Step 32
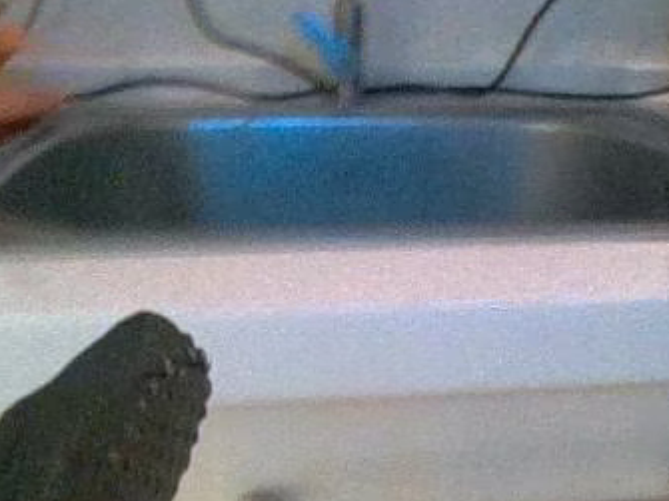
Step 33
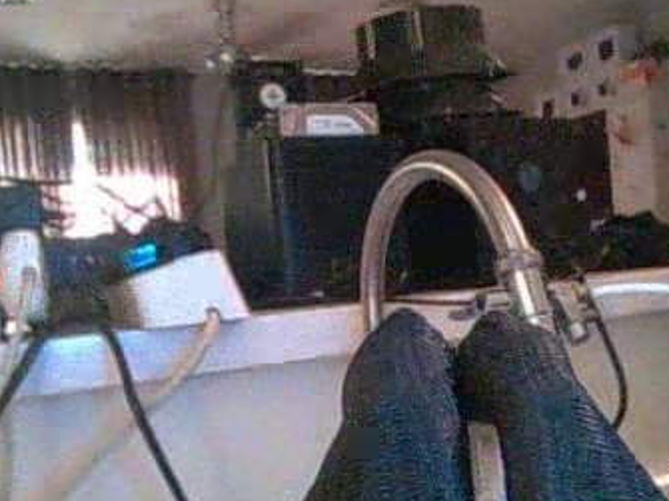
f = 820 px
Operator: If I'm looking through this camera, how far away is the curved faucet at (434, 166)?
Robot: 18.0 inches from the camera.
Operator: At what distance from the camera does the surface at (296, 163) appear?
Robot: Roughly 27.0 inches from the viewpoint.
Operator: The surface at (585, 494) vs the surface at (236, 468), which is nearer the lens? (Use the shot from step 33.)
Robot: The surface at (585, 494) is closest.
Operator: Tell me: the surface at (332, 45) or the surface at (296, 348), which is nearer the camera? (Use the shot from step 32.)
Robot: The surface at (296, 348) is the nearer one.
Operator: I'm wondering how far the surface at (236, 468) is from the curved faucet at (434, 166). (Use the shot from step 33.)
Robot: I get 10.5 inches.
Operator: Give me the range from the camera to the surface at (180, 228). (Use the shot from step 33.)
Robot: Close to 22.0 inches.
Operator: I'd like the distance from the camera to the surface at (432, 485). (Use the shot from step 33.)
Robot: Roughly 2.5 inches.
